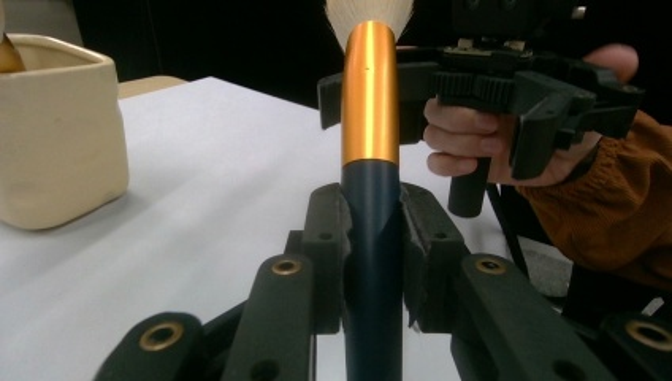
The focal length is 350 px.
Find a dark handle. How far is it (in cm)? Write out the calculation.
Position in the image: (468, 186)
Edge pixels: (450, 182), (483, 188)
Size in pixels = √((483 − 450)² + (188 − 182)²) = 34 px
Physical size ≈ 2.2 cm
Distance = focal length × physical size ÷ size in pixels = 350 × 2.2 ÷ 34 = 22.6 cm
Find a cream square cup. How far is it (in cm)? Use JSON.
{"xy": [64, 161], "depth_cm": 22.0}
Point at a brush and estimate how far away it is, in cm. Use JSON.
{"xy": [366, 21], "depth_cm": 10.0}
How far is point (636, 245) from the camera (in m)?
0.246
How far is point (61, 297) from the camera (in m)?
0.197
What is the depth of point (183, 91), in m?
0.511
